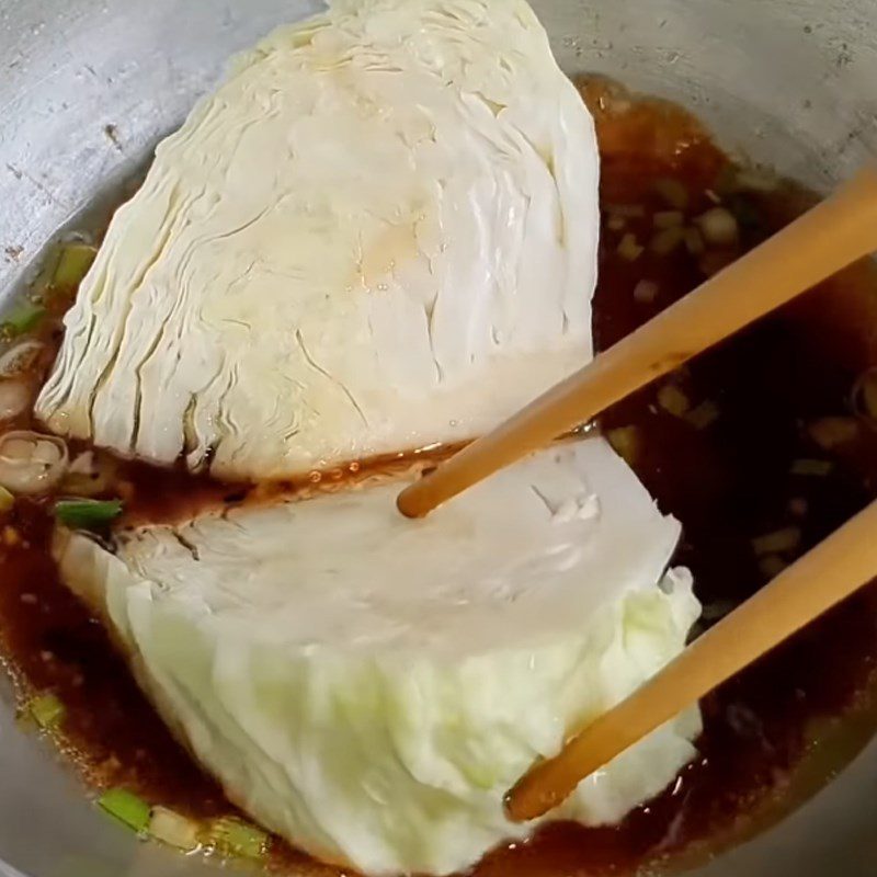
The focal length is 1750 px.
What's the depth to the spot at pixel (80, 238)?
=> 16.8in.
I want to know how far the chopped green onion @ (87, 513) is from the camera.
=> 14.7in.
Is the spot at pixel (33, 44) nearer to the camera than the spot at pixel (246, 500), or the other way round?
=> The spot at pixel (246, 500).
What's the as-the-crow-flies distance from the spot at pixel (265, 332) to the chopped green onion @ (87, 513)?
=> 2.2in.
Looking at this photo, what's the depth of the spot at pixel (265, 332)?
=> 14.3in.
